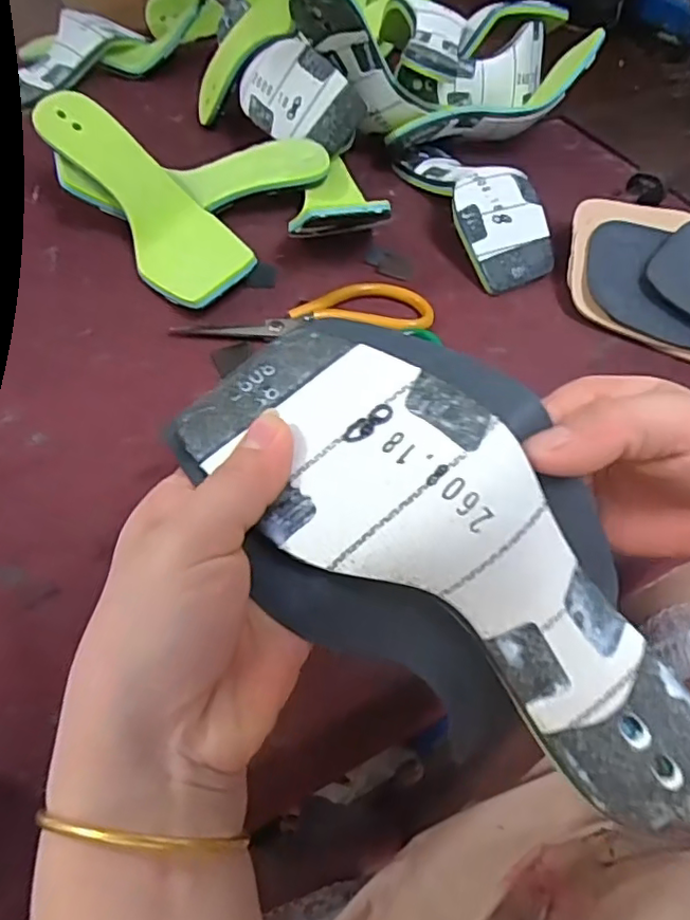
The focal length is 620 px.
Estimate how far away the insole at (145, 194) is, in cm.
50.4
